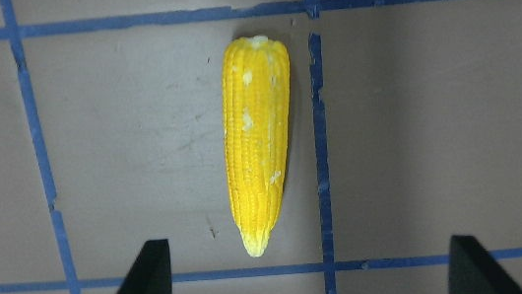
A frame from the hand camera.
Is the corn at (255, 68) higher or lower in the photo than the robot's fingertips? higher
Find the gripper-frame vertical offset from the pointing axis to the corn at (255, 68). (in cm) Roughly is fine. 5 centimeters up
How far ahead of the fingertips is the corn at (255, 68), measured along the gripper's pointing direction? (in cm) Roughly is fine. roughly 16 centimeters
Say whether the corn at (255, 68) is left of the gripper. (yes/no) yes
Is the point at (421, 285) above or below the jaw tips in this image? below
